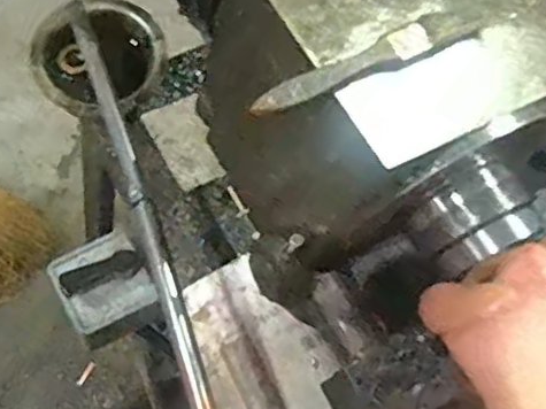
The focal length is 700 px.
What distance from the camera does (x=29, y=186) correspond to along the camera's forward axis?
4.886 feet

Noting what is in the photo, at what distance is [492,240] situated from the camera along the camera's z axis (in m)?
0.47

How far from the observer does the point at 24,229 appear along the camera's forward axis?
1.33m

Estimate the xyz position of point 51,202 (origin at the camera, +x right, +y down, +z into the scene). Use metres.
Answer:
(-0.469, -0.008, 1.447)

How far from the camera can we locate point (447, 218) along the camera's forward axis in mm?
481

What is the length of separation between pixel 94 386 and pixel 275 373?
78.1 centimetres

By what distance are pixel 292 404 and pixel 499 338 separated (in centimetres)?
26.0

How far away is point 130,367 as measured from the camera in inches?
51.87

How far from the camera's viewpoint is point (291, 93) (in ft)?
1.39

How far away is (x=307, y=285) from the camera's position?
0.58 meters

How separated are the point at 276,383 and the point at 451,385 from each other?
0.17 meters

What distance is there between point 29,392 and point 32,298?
18.6cm

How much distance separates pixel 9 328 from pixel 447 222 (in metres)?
1.05

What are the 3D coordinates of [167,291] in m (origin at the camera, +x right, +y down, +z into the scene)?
(-0.078, 0.064, 0.519)

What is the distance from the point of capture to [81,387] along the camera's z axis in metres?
1.30

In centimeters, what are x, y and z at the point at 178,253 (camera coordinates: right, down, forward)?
(-9.4, 4.9, 70.3)

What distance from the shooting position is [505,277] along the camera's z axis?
1.387 ft
